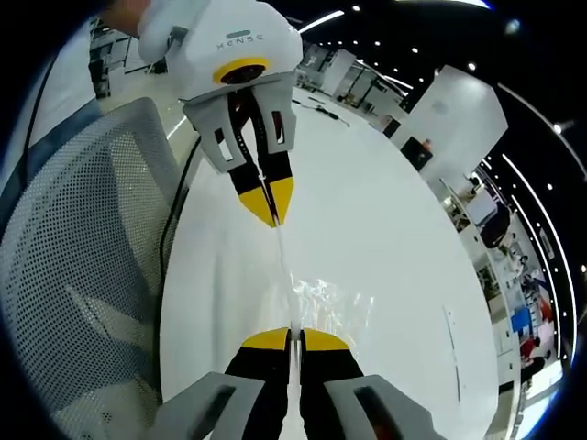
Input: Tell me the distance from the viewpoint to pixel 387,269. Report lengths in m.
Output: 0.351 m.
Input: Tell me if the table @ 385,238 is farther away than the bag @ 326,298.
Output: Yes.
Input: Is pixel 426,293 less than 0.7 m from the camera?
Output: Yes.
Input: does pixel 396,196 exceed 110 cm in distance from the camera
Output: No.
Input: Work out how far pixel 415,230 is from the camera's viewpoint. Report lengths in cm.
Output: 51.7 cm.
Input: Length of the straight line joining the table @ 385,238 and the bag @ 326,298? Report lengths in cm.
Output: 23.5 cm.
